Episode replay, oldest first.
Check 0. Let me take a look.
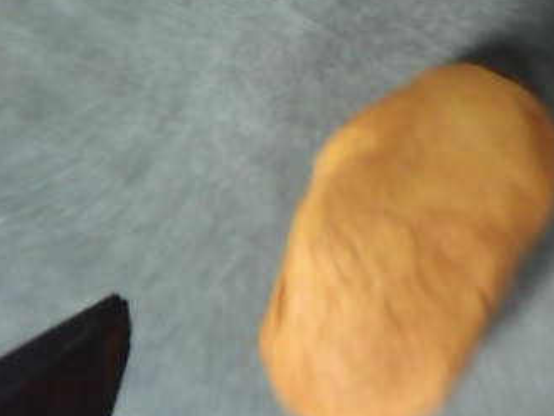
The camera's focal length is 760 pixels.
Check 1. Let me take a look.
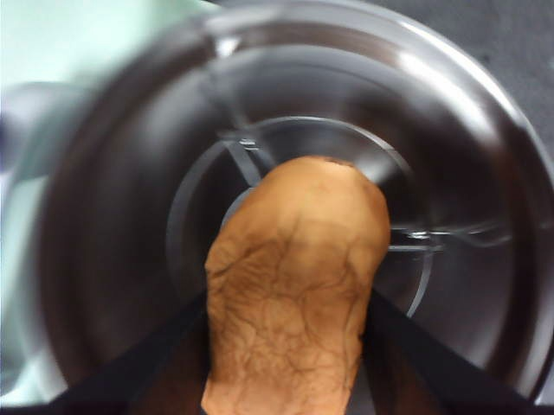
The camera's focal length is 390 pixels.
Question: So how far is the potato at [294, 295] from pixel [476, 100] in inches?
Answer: They're about 4.0 inches apart.

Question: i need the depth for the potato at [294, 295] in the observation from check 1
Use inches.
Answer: Roughly 3.8 inches.

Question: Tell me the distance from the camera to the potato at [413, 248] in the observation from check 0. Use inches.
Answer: Around 6.1 inches.

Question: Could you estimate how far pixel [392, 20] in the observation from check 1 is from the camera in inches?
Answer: Roughly 5.5 inches.

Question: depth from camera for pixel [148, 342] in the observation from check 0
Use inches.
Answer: Estimated at 9.5 inches.

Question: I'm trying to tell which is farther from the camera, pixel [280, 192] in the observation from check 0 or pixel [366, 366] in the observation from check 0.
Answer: Farther: pixel [280, 192] in the observation from check 0

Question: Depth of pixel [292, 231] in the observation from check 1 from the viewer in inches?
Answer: 3.8 inches.

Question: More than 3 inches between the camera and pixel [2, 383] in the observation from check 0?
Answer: Yes.

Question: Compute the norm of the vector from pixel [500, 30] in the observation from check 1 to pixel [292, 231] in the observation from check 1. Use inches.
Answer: Around 8.2 inches.

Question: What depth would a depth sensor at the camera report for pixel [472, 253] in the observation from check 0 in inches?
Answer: 5.9 inches, roughly.

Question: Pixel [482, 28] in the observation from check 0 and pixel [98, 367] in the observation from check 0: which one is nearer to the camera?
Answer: Pretty sure it's pixel [98, 367] in the observation from check 0.

